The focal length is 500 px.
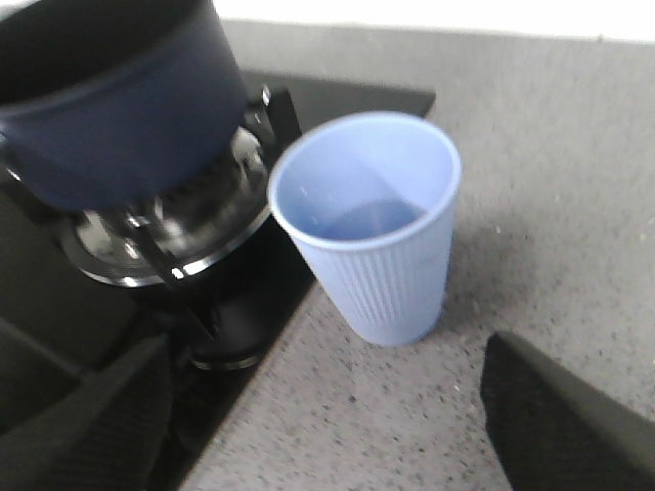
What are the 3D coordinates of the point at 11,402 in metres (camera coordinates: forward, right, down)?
(0.308, -0.195, 0.102)

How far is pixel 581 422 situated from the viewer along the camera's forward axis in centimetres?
7.7

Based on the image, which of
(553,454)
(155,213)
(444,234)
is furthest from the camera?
(155,213)

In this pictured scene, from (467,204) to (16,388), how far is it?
0.309 metres

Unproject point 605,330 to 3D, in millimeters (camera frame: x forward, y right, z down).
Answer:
(256, 139, 49)

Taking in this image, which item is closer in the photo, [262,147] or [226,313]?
[226,313]

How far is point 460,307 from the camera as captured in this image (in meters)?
0.283

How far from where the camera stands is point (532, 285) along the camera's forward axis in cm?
28.1

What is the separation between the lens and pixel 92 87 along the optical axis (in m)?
0.238

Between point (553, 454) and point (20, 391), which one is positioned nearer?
point (553, 454)

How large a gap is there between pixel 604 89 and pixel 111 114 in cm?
33.7

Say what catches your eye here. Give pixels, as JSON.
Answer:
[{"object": "cup", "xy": [374, 230]}]

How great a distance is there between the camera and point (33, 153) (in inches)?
10.23

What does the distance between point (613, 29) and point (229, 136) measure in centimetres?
31.8

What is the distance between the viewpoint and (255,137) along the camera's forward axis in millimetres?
398

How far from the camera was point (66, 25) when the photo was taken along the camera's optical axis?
1.207ft

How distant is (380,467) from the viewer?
23.7 cm

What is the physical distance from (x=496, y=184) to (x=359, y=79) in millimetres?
178
